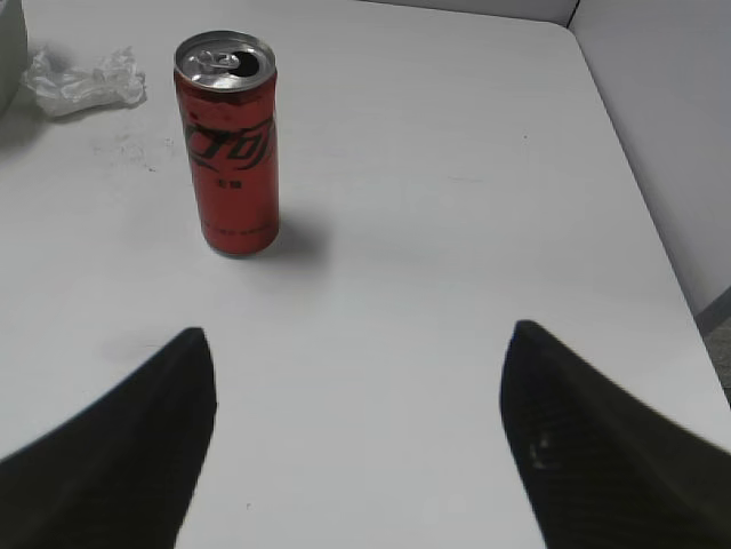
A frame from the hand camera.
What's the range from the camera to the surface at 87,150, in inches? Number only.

19.3

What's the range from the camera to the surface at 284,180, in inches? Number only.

19.4

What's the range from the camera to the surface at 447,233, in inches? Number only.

18.6

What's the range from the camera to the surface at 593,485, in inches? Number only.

3.2

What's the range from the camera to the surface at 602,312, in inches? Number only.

17.2

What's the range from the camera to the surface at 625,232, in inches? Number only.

19.5

